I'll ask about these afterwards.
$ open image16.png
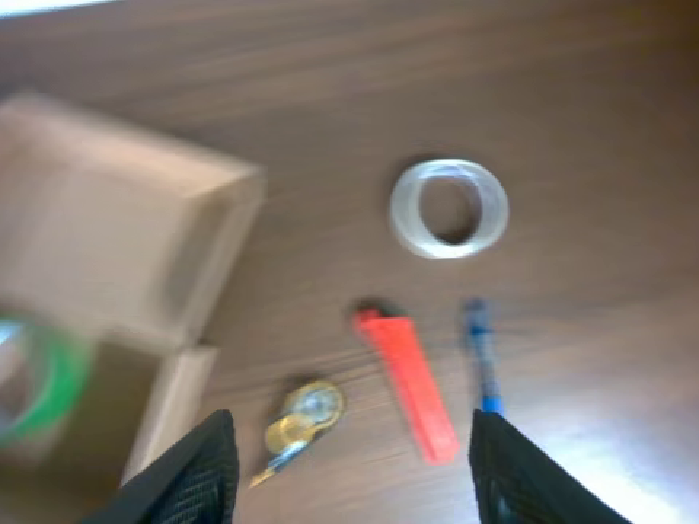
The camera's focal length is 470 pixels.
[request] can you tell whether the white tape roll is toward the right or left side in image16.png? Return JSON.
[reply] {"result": "right"}
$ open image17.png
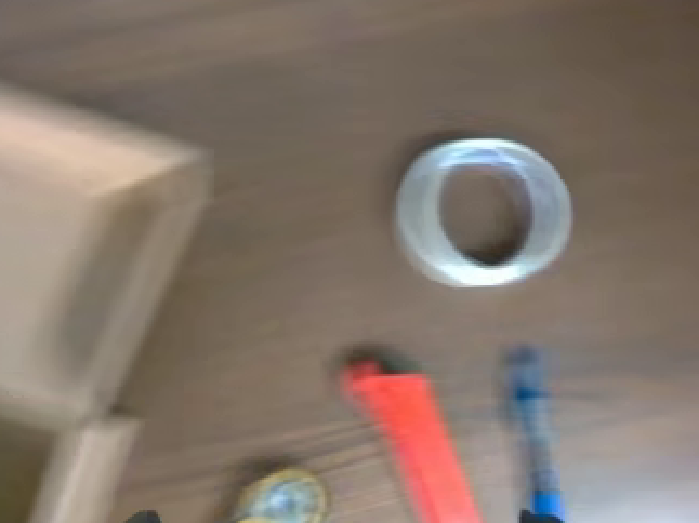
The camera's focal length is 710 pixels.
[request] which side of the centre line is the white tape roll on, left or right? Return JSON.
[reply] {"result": "right"}
